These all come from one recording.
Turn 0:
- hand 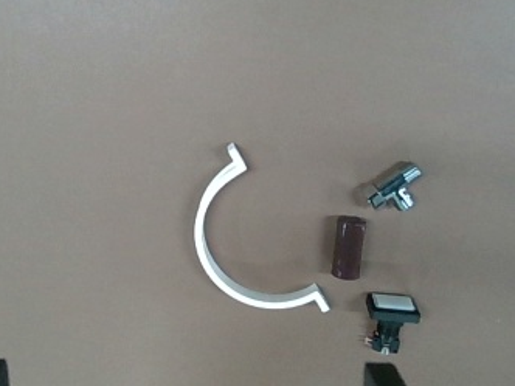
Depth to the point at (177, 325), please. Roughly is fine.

66cm

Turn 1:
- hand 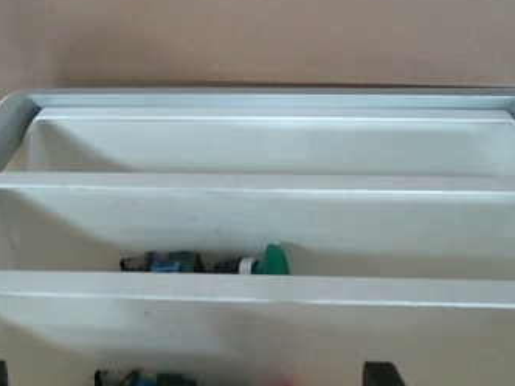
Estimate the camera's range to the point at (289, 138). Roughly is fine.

32cm

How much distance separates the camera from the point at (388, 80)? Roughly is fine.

32cm

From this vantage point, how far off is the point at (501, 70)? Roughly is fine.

32cm

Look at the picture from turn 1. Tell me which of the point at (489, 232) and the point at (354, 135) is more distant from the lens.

the point at (354, 135)

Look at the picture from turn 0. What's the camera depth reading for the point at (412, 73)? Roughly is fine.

60cm

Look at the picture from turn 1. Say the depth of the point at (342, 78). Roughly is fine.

32cm

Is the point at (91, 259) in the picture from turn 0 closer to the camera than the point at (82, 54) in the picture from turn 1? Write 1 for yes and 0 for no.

0

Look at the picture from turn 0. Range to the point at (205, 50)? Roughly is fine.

59cm

